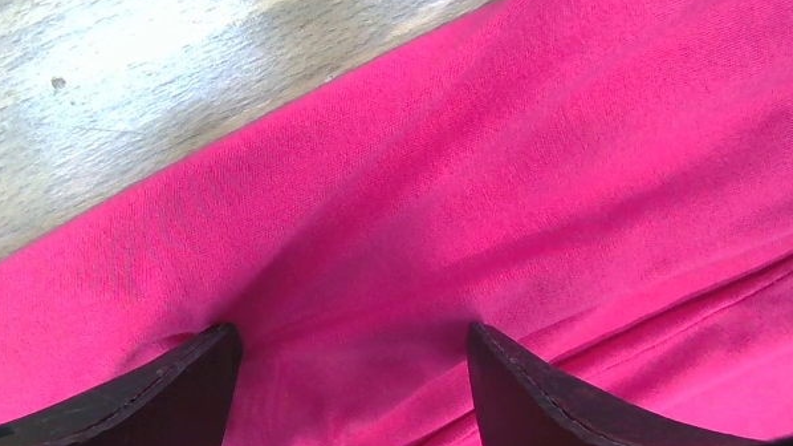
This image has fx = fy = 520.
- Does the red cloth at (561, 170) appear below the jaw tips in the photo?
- no
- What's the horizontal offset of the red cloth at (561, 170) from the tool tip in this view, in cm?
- 5.5 centimeters to the right
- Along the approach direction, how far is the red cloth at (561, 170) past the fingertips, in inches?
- 0.9 inches
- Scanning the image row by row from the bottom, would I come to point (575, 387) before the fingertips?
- yes
